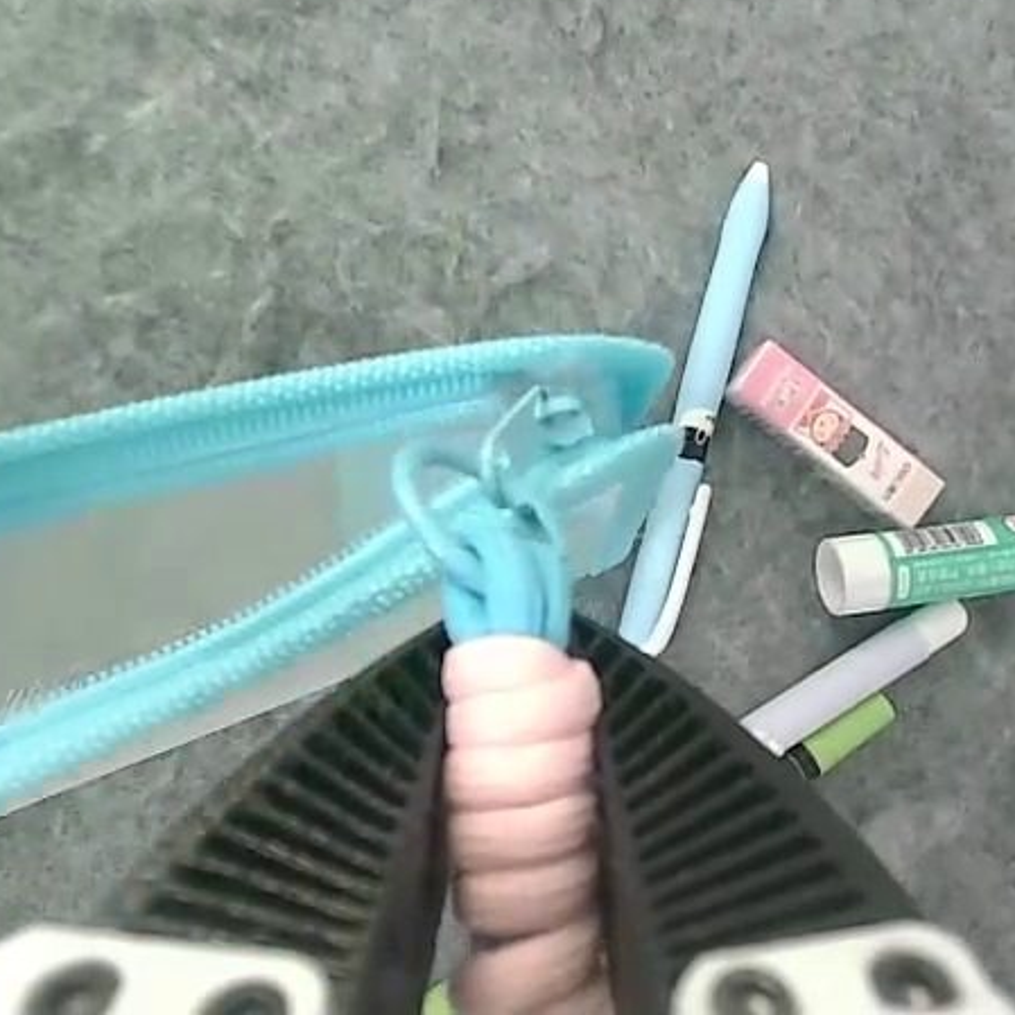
Prompt: How long is the pink eraser, measured along its longest visible side? Tell me briefly.
Response: Measured end to end, the pink eraser is approximately 2.3 inches.

Prompt: Can you estimate how wide the pink eraser actually is? Tell me briefly.
Response: The pink eraser is approximately 0.7 inches in width.

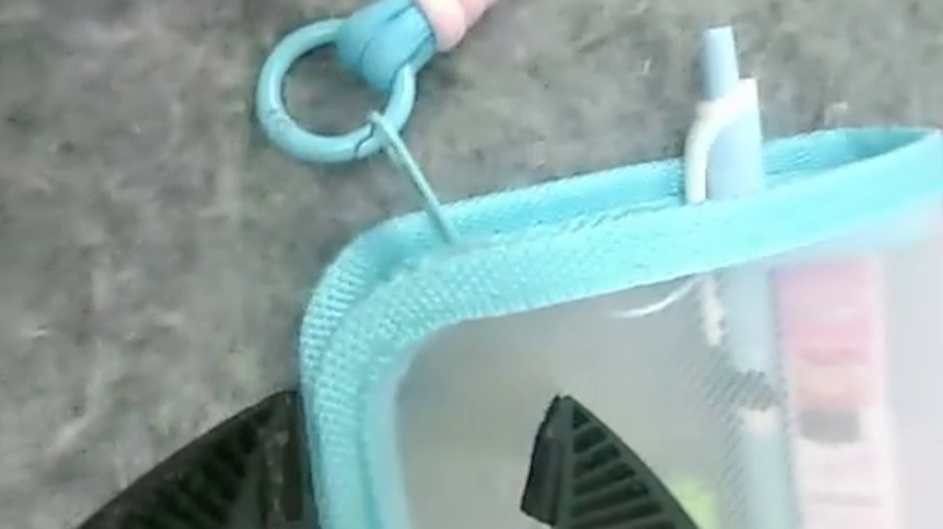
Prompt: Can you estimate how wide the blue strap seen at (388, 36) actually is? Tell me briefly.
Response: The blue strap seen at (388, 36) is approximately 0.5 inches in width.

